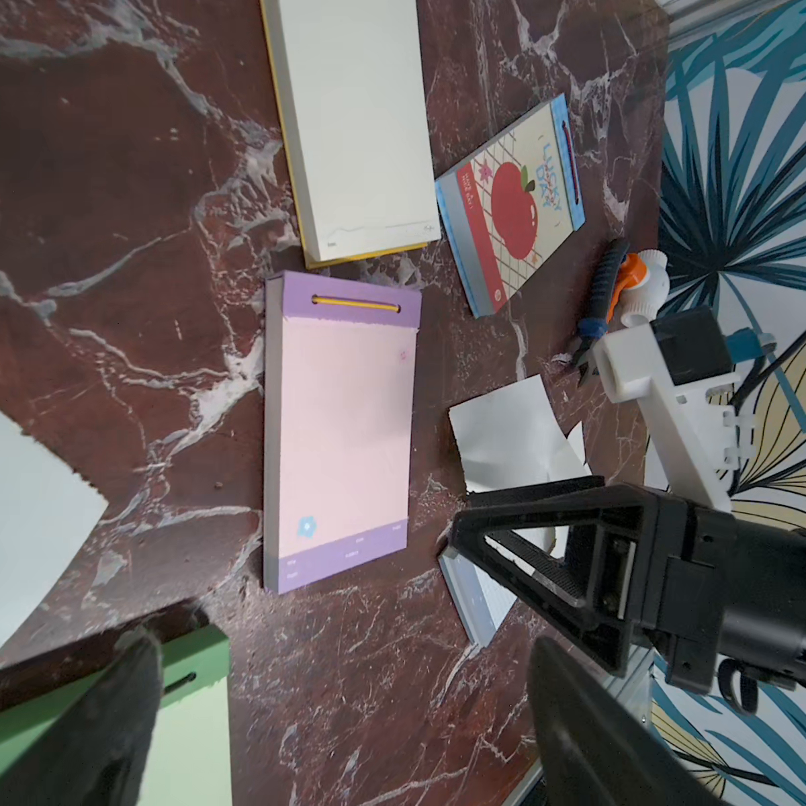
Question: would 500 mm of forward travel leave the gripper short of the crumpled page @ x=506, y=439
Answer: no

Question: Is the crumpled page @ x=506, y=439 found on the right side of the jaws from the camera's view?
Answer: yes

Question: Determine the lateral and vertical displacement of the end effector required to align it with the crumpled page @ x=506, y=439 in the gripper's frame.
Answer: right: 124 mm, down: 88 mm

